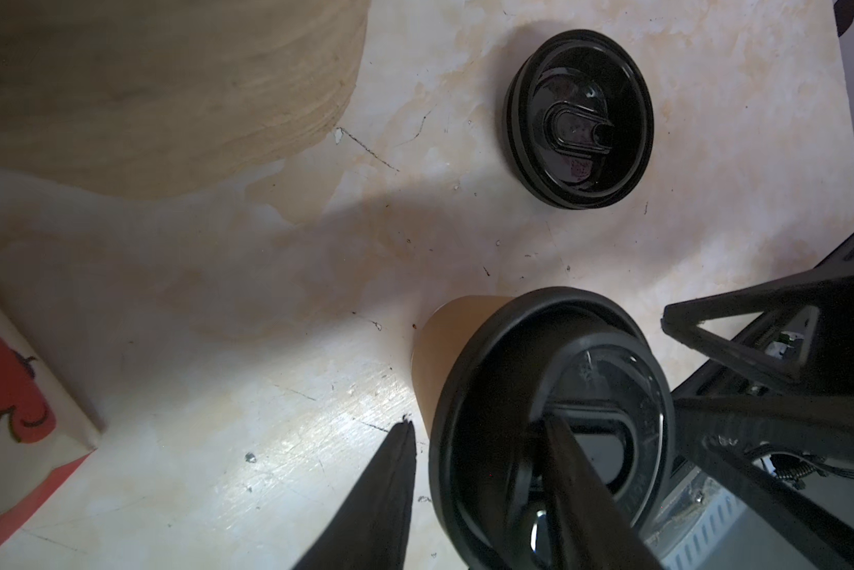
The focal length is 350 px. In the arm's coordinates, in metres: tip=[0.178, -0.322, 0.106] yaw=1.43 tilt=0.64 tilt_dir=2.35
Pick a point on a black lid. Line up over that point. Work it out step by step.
Black lid: pixel (484, 380)
Where the gripper would land: (474, 443)
Offset right in the picture ≈ 0.006 m
Offset up in the picture ≈ 0.014 m
Picture right, in the arm's axes = (cos(yaw), sin(yaw)) = (cos(1.43), sin(1.43)) = (0.140, 0.990)
Picture up, in the arm's axes = (-sin(yaw), cos(yaw)) = (-0.990, 0.140)
Move = offset right · picture right + offset up · picture up = 0.006 · (0.140, 0.990) + 0.014 · (-0.990, 0.140) = (-0.013, 0.008) m
Goal = tip + move = (0.178, -0.322) + (-0.013, 0.008) = (0.165, -0.314) m
Length of the move = √((-0.013)² + 0.008²) = 0.015 m
Lined up to begin with (within 0.02 m)? 0.015 < 0.02, so yes
